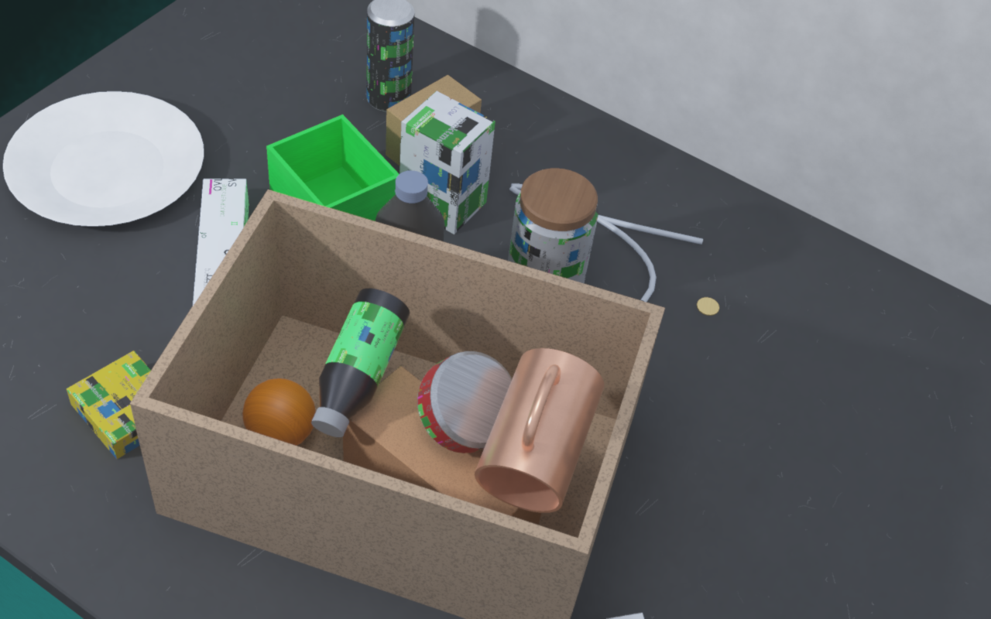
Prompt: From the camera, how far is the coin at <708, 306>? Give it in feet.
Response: approx. 4.4ft

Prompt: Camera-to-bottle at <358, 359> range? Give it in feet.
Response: approx. 3.6ft

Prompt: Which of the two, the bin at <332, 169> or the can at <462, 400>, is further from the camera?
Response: the bin

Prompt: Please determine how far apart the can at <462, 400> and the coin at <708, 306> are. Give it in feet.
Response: approx. 1.2ft

